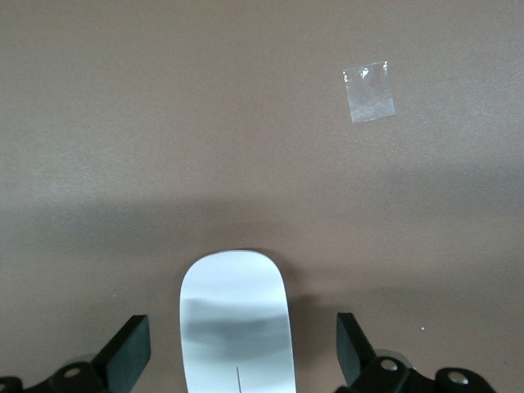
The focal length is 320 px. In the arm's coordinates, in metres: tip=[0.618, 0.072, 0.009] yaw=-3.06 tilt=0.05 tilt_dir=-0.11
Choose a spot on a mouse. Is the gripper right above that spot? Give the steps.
Mouse: pixel (237, 323)
Spot straight below the gripper: (245, 314)
Offset right in the image ≈ -0.004 m
Offset up in the image ≈ -0.006 m
Image right, in the arm's axes = (cos(yaw), sin(yaw)) = (cos(-3.06), sin(-3.06)) = (-0.997, -0.082)
Image up, in the arm's axes = (-sin(yaw), cos(yaw)) = (0.082, -0.997)
Move = offset right · image right + offset up · image up = -0.004 · (-0.997, -0.082) + (-0.006) · (0.082, -0.997) = (0.003, 0.006) m
Target = tip + move = (0.618, 0.072) + (0.003, 0.006) = (0.621, 0.078) m
Distance to move = √(0.003² + 0.006²) = 0.007 m
Lined up (within 0.02 m)? 0.007 < 0.02, so yes
